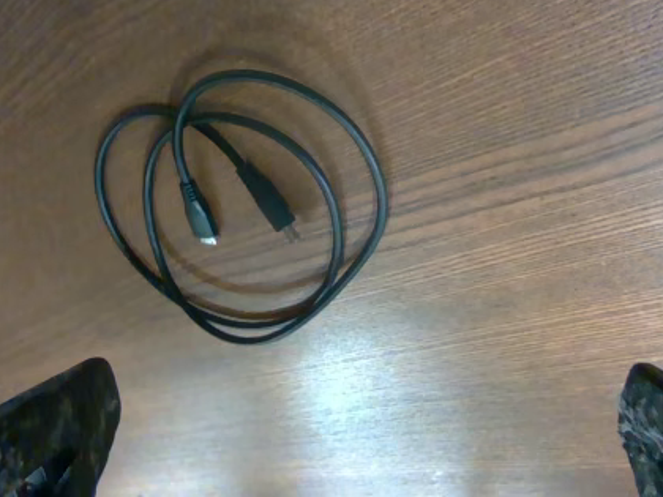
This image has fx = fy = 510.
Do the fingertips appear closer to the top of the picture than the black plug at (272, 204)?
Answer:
No
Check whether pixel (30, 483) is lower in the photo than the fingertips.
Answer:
Yes
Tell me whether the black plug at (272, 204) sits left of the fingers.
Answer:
Yes
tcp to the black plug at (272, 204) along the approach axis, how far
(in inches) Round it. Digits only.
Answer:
7
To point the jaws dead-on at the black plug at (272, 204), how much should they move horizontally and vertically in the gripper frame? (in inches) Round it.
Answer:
2 left, then 2 down
